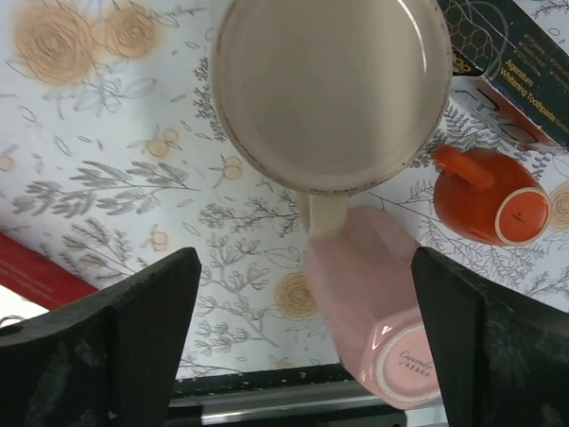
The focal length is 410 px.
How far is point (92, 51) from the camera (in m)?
0.232
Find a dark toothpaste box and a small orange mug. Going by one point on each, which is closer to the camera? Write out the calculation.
Dark toothpaste box: at (530, 81), depth ~ 22.5 cm
Small orange mug: at (483, 196), depth ~ 25.2 cm
Comparison: 22.5 < 25.2
Answer: dark toothpaste box
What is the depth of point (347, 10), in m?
0.115
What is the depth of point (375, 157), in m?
0.131
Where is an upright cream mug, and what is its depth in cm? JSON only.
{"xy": [332, 78], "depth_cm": 12.1}
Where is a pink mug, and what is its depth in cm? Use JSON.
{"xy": [366, 304], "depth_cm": 18.9}
